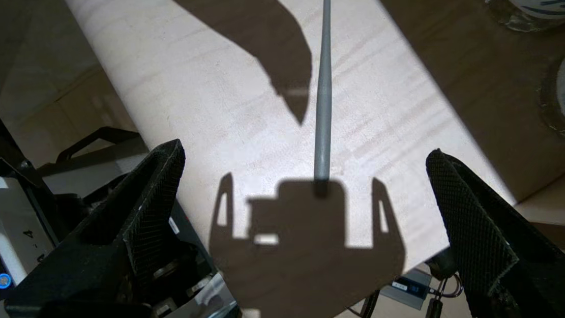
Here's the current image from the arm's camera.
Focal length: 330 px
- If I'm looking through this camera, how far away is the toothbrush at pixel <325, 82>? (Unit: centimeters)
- It's about 23.6cm away.
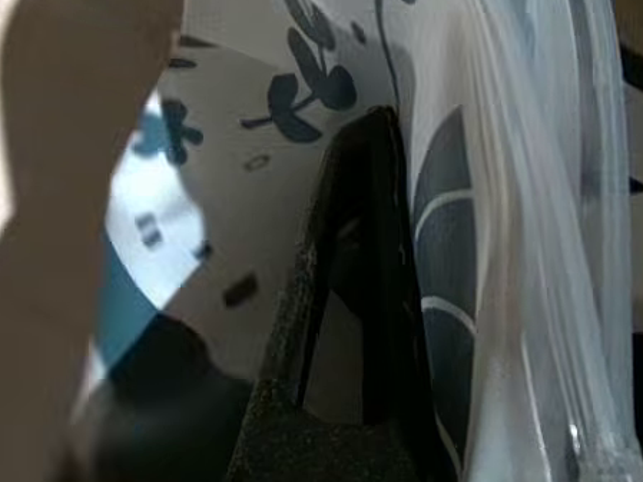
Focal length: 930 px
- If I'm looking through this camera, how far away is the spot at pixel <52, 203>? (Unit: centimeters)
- It's about 26.8cm away.
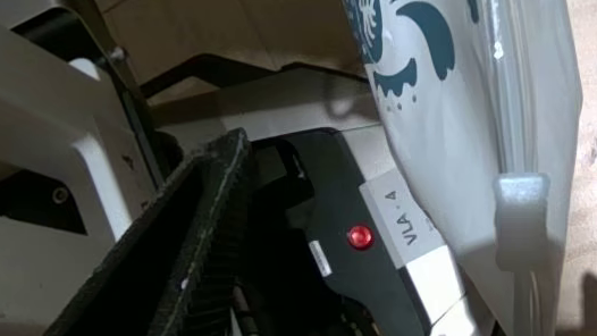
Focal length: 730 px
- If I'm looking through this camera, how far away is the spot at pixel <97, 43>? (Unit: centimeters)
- It's about 46.5cm away.
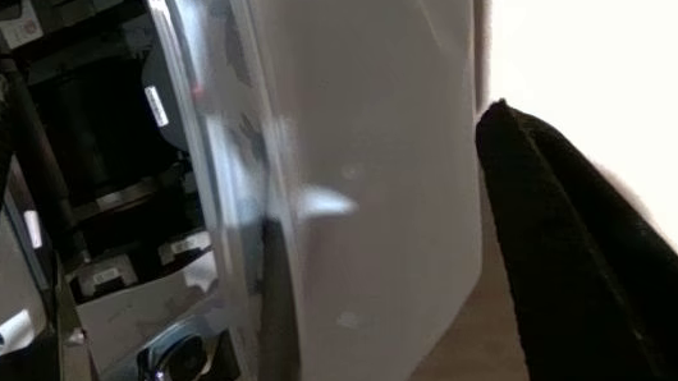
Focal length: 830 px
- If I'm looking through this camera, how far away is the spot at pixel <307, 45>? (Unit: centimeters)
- It's about 14.9cm away.
